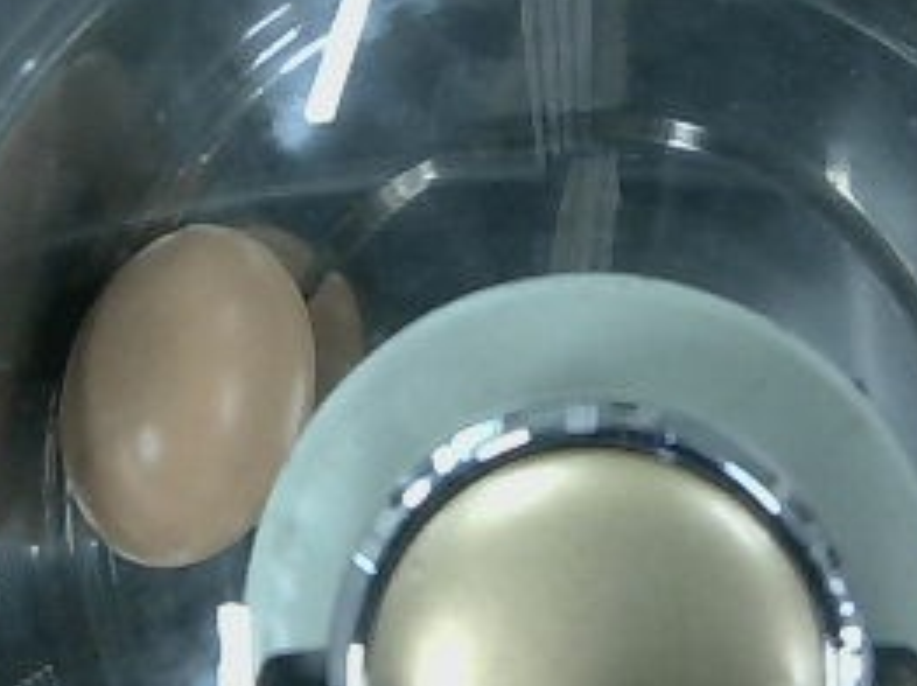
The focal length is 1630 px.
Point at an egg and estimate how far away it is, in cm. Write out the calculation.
Location: (183, 414)
Opposite edges: (112, 547), (255, 239)
Apparent size = √((255 − 112)² + (547 − 239)²) = 340 px
True size ≈ 5.5 cm
Depth = focal length × true size / apparent size = 1630 × 5.5 / 340 = 26.4 cm
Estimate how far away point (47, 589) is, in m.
0.252
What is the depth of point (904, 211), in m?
0.271
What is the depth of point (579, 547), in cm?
14.0
